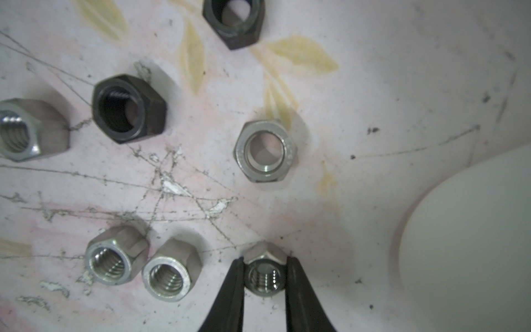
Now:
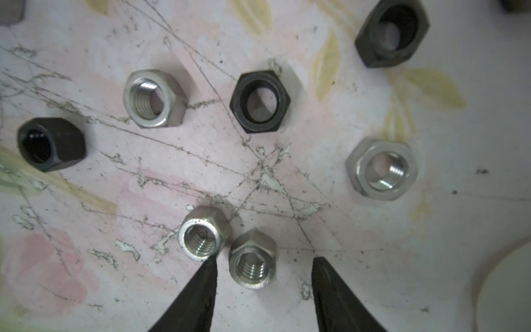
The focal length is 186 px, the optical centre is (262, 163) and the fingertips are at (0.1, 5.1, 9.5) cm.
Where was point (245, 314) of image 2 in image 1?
[188, 326]
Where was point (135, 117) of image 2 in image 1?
[6, 153]
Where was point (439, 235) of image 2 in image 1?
[350, 204]
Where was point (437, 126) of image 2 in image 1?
[317, 94]
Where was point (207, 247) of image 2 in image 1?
[120, 269]
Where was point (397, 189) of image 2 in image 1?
[279, 168]
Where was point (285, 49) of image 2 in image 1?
[148, 49]
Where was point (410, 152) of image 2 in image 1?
[283, 128]
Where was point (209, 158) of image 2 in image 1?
[106, 177]
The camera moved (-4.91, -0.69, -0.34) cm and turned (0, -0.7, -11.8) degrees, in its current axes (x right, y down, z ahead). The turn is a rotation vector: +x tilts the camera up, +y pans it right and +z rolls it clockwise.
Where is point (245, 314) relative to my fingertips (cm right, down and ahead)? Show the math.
Match in image 1: (188, 326)
Lens distortion: small
Corrected for the turn = (188, 326) rotated by (0, 0.7, 11.8) degrees = (159, 307)
Shift in x = 159 - 245 = -86 px
Pixels from centre = 159 - 262 = -103 px
Depth = (focal length * move right - pixels from centre * move ahead) / shift = (186 * (-4.91) - (-103) * (-0.34)) / (-86) = (-913.26 - 35.02) / (-86) = -948.28 / (-86) = 11.0 cm
Right of the camera ~ -1.0 cm
Down from the camera ~ 8.3 cm
From the fingertips = (right, down, depth) - fingertips = (-1.0, 8.3, 11.0) - (0.1, 5.1, 9.5) = (-1.1, 3.2, 1.5) cm
Between the fingers? no
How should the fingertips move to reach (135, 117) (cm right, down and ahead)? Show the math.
Match in image 1: (6, 153)
Lens distortion: small
Corrected for the turn = (6, 153) rotated by (0, 0.7, 11.8) degrees = (20, 102)
Shift in x = 20 - 135 = -115 px
Pixels from centre = 20 - 262 = -242 px
Depth = (focal length * move right - pixels from centre * move ahead) / shift = (186 * (-4.91) - (-242) * (-0.34)) / (-115) = (-913.26 - 82.28) / (-115) = -995.54 / (-115) = 8.7 cm
Right of the camera = (x - centre x) * depth / focal length = (135 - 262) * 8.7 / 186 = -5.9 cm
Down from the camera = (y - centre y) * depth / focal length = (117 - 163) * 8.7 / 186 = -2.2 cm
From the fingertips = (right, down, depth) - fingertips = (-5.9, -2.2, 8.7) - (0.1, 5.1, 9.5) = (-6.0, -7.3, -0.8) cm
Between the fingers? no
